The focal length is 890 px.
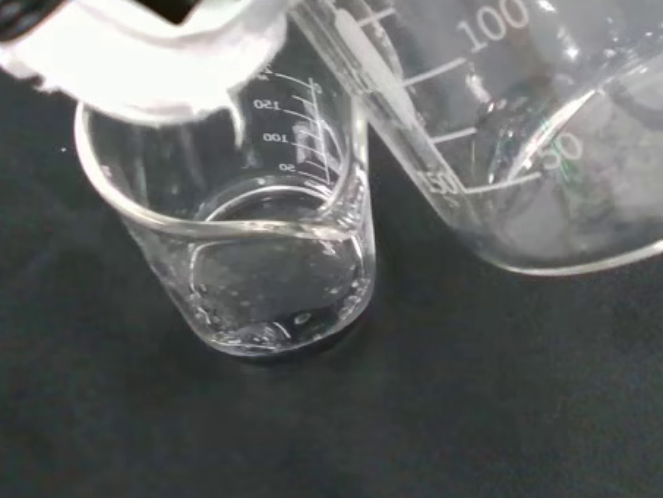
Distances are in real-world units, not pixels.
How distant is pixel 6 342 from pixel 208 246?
0.373 ft

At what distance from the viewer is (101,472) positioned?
27.5 cm

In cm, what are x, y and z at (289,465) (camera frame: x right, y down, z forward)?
(-1.3, 6.5, 27.1)

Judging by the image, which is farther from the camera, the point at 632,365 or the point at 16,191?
the point at 16,191

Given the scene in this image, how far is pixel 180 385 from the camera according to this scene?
0.28 meters

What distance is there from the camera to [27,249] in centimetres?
31.0

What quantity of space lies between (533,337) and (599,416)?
0.102ft

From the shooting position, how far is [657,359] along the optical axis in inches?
10.87

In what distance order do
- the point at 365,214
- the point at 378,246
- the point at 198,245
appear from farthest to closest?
the point at 378,246
the point at 365,214
the point at 198,245

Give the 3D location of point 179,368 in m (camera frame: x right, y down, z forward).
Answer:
(-0.048, 0.038, 0.287)

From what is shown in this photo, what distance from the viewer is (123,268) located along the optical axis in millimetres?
304

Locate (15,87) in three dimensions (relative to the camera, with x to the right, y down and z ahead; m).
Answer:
(-0.116, -0.060, 0.340)

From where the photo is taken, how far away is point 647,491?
25.9 centimetres

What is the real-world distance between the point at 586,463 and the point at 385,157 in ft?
0.40

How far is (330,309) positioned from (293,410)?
1.36 inches

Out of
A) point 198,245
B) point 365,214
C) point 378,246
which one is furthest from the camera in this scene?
point 378,246

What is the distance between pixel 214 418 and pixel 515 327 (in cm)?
9.9

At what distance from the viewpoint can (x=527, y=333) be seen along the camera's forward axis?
0.929 feet

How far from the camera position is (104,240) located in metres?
0.31

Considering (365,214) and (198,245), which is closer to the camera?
(198,245)

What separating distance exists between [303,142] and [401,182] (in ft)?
0.12

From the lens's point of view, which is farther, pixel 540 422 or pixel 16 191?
pixel 16 191

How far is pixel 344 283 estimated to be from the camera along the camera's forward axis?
0.869 ft
